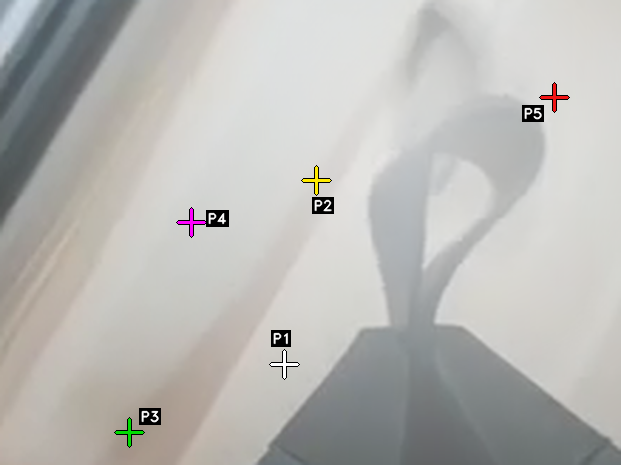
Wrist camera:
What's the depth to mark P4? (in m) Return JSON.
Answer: {"answer_m": 0.285}
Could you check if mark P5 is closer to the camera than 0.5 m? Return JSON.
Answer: {"answer": true}
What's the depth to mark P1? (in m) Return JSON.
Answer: {"answer_m": 0.268}
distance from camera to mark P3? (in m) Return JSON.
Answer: {"answer_m": 0.275}
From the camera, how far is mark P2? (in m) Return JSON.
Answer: {"answer_m": 0.278}
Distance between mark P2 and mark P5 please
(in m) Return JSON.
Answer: {"answer_m": 0.074}
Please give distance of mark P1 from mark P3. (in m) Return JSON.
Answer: {"answer_m": 0.052}
